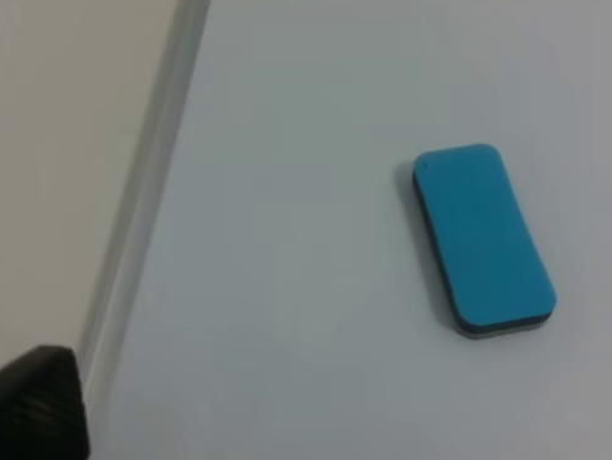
What's the depth to the whiteboard at (307, 113)?
Options: 16.8 cm | 27.7 cm | 45.9 cm

45.9 cm

What's the depth to the eraser at (483, 238)?
Options: 18.8 cm | 81.9 cm | 39.3 cm

39.3 cm

What's the depth to the spot at pixel (269, 120)?
Options: 45.8 cm | 21.2 cm | 4.5 cm | 9.8 cm

45.8 cm

What's the depth to the spot at pixel (78, 222)?
Options: 13.9 cm | 43.8 cm | 77.6 cm | 24.7 cm

43.8 cm

What's the depth to the spot at pixel (440, 16)?
Options: 20.2 cm | 76.0 cm | 31.5 cm | 48.9 cm

48.9 cm

What's the depth to the spot at pixel (337, 55)?
Options: 47.9 cm | 28.7 cm

47.9 cm

